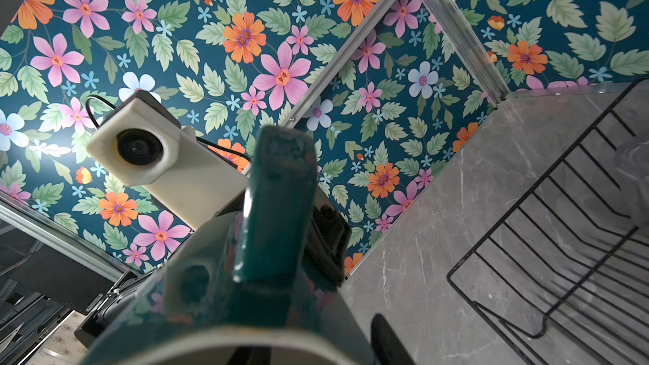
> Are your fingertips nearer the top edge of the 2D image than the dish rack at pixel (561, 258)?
No.
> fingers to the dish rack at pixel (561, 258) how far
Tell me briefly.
Looks like 43.1 cm.
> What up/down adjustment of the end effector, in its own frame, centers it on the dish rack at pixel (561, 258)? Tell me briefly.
It's 14.9 cm down in the gripper's frame.
